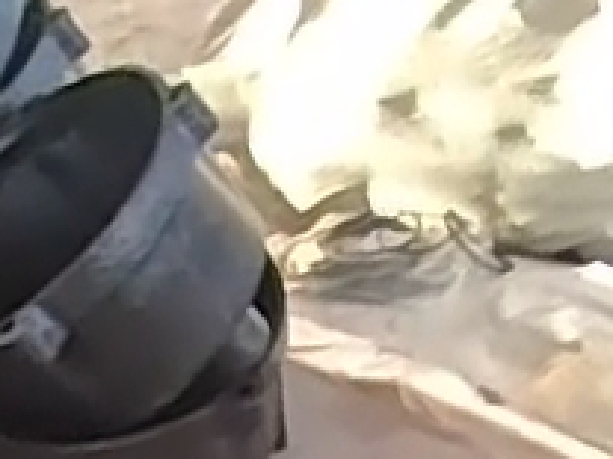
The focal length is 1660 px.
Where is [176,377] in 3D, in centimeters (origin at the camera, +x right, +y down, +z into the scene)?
(-4.2, 4.9, 55.4)

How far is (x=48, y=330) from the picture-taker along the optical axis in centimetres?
52.0

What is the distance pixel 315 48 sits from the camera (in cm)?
180.8

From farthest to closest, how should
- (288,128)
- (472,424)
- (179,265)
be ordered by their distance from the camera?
1. (288,128)
2. (472,424)
3. (179,265)

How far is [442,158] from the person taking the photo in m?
1.696

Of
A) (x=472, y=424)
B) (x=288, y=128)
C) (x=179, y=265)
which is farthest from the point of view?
(x=288, y=128)

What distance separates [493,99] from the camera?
1.652m

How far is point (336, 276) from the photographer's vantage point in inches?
62.52

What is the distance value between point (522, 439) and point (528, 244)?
1063 mm

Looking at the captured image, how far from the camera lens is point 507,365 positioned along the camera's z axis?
4.540 ft

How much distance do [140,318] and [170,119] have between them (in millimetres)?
65

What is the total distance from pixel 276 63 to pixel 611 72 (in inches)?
15.89

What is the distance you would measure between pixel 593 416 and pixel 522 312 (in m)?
0.231

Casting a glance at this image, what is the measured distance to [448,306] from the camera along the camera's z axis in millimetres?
1532

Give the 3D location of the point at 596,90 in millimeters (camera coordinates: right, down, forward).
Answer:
(280, -136, 1595)

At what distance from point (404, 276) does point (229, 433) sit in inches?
39.47

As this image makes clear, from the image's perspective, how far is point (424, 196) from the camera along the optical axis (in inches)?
68.55

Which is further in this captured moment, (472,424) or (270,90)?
(270,90)

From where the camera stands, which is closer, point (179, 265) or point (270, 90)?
point (179, 265)

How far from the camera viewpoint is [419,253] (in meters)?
1.580

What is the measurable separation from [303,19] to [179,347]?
4.309ft

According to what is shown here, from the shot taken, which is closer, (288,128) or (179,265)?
(179,265)

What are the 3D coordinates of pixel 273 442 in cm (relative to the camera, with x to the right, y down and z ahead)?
(-1.2, 8.1, 63.4)
